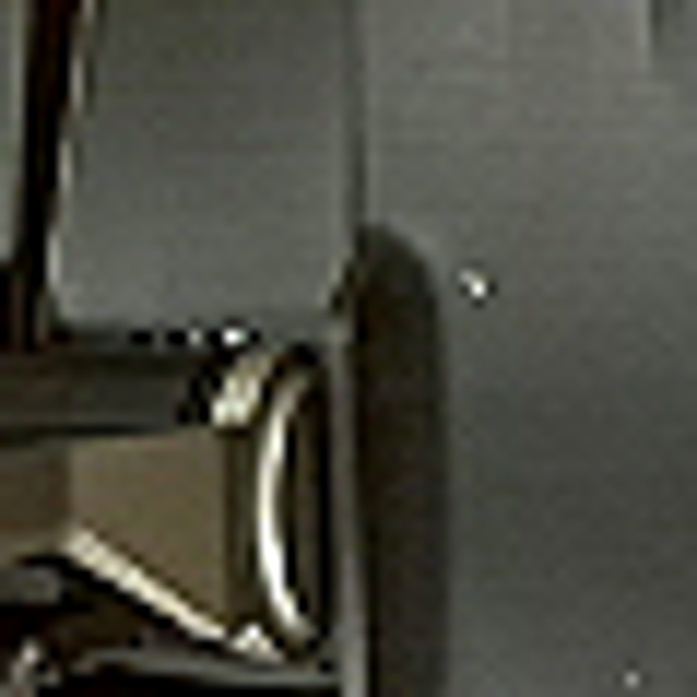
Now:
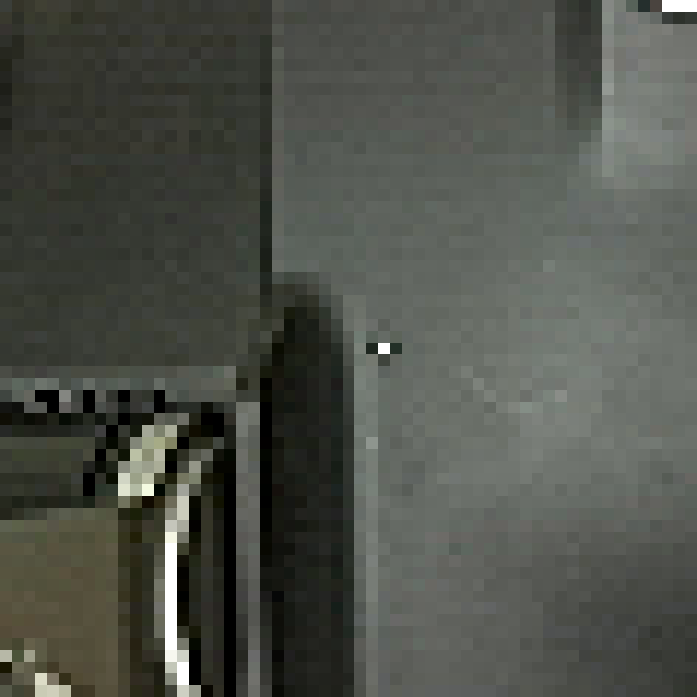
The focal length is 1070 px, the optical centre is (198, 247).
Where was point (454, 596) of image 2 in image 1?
[547, 522]
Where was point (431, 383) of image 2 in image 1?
[521, 318]
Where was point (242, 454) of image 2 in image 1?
[334, 386]
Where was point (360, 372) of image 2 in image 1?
[451, 310]
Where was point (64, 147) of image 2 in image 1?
[152, 100]
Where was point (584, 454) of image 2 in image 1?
[676, 383]
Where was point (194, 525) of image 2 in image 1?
[290, 451]
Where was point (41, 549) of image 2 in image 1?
[149, 469]
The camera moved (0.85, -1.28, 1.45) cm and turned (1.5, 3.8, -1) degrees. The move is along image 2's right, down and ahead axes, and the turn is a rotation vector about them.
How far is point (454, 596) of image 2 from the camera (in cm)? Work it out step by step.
Match in image 1: (547, 522)
Lens distortion: small
With the camera's turn undone = (547, 522) rotated by (-1.5, -3.8, 1) degrees = (467, 552)
Parallax in y = 552 - 596 = -44 px
Pixels from centre = 552 - 247 = 305 px
Depth = (focal length * move down - pixels from centre * move ahead) / parallax = (1070 * (-1.28) - 305 * 1.45) / (-44) = (-1369.6 - 442.25) / (-44) = -1811.85 / (-44) = 41.2 cm
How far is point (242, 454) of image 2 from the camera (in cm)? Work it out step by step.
Match in image 1: (334, 386)
Lens distortion: small
With the camera's turn undone = (334, 386) rotated by (-1.5, -3.8, 1) degrees = (260, 415)
Parallax in y = 415 - 454 = -39 px
Pixels from centre = 415 - 247 = 168 px
Depth = (focal length * move down - pixels from centre * move ahead) / parallax = (1070 * (-1.28) - 168 * 1.45) / (-39) = (-1369.6 - 243.6) / (-39) = -1613.2 / (-39) = 41.4 cm
